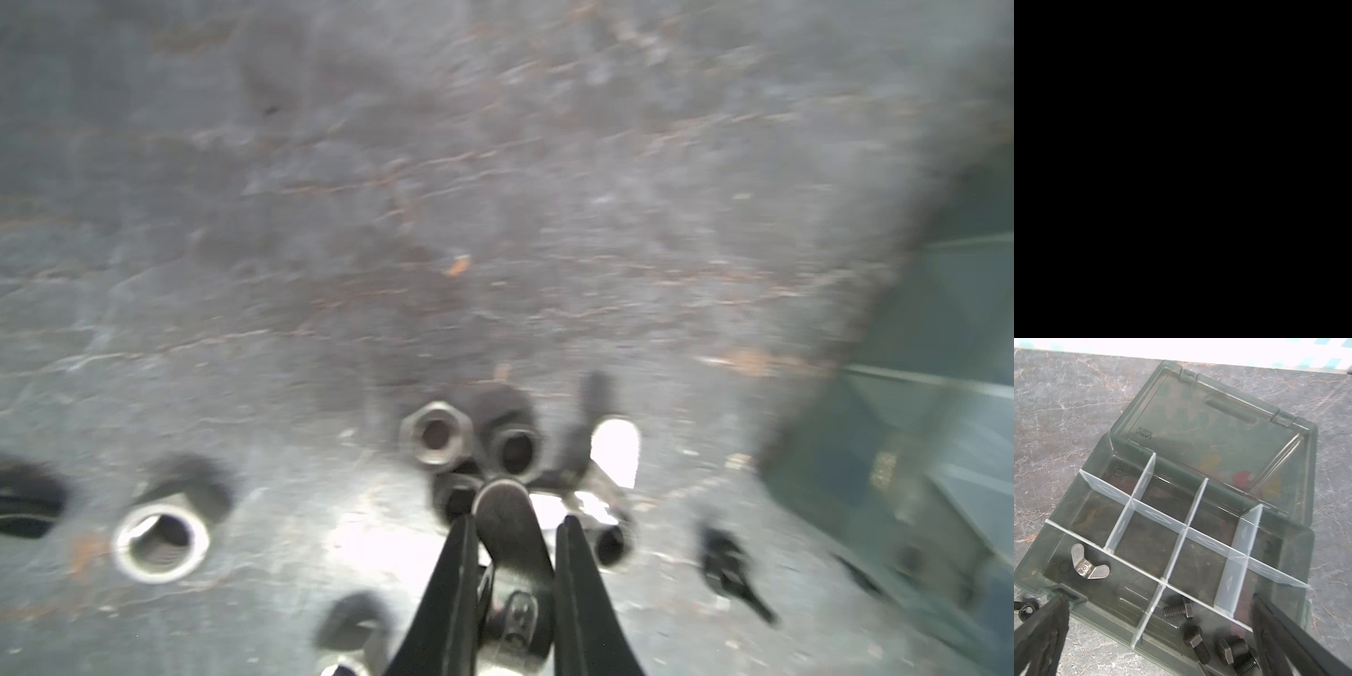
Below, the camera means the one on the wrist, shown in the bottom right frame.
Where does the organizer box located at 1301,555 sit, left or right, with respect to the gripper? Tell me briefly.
My answer: right.
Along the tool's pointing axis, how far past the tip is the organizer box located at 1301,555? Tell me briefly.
Still 0.13 m.
